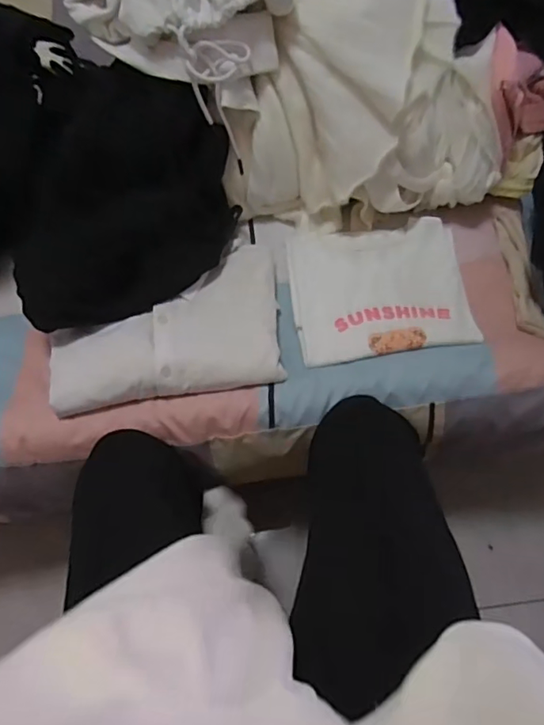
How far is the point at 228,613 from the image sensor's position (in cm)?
48.2

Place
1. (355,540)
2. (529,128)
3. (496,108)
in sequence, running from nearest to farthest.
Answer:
1. (355,540)
2. (496,108)
3. (529,128)

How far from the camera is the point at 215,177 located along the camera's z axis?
0.746 m

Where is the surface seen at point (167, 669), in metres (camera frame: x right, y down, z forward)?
(-0.075, 0.220, 0.392)

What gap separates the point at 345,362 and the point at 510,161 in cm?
42.2

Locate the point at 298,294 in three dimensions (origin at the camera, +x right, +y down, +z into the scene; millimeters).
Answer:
(39, -98, 763)

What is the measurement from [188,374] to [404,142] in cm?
42.6

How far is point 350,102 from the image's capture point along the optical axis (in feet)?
2.250

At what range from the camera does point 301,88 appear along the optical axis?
695mm

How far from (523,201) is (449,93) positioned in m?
0.200

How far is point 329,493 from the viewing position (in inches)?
25.32

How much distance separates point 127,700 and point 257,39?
70.0cm

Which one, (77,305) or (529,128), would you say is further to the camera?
(529,128)

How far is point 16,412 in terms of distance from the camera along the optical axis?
661 millimetres

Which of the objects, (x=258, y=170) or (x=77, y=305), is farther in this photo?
(x=258, y=170)

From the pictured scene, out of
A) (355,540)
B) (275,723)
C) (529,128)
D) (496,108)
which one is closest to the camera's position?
(275,723)

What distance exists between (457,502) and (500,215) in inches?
20.91

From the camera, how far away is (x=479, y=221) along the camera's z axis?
0.842 metres

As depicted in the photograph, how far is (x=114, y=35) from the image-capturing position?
0.714 m

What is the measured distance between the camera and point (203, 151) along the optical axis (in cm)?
72.6

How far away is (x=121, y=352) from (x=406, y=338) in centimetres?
36.3

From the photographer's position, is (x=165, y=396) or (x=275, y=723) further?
(x=165, y=396)

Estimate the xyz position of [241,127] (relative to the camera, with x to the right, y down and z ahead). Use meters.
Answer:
(-0.042, -0.322, 0.734)
